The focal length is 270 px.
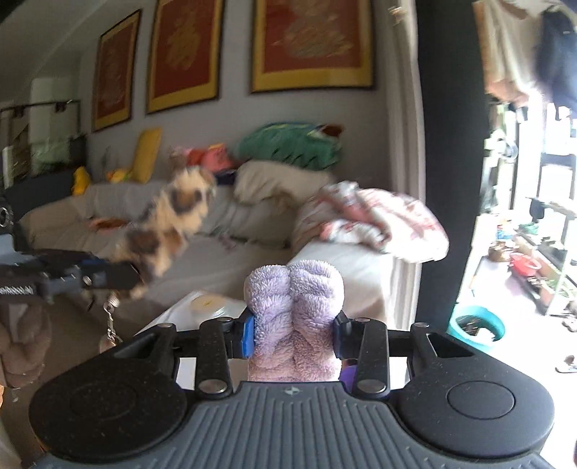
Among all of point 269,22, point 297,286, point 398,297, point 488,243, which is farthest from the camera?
point 488,243

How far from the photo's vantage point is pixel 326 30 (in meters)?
1.095

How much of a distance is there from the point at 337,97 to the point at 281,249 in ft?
2.696

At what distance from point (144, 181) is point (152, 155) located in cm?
18.9

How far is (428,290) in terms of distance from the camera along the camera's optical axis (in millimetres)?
1077

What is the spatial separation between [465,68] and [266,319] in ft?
3.804

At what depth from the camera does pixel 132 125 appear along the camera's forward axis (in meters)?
1.699

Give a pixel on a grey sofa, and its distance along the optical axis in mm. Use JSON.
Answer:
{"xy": [224, 253], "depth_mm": 1172}

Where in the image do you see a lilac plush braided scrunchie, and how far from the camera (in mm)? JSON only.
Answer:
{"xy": [294, 307], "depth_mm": 118}

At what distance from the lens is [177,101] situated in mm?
1517

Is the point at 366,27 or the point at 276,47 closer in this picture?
the point at 366,27

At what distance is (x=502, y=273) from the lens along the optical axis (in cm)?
197.2

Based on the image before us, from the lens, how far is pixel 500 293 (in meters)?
1.676

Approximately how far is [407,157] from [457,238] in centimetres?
40.6

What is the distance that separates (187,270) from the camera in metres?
1.024

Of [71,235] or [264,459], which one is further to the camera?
[71,235]

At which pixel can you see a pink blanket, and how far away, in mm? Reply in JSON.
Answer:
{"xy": [375, 220], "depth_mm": 719}

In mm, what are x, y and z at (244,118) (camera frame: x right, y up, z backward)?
(-272, 714, -1414)

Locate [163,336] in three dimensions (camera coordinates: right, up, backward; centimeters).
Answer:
(-4.4, -3.2, -8.0)

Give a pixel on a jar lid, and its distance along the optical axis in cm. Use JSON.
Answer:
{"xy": [207, 305], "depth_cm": 53.1}

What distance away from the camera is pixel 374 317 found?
562mm
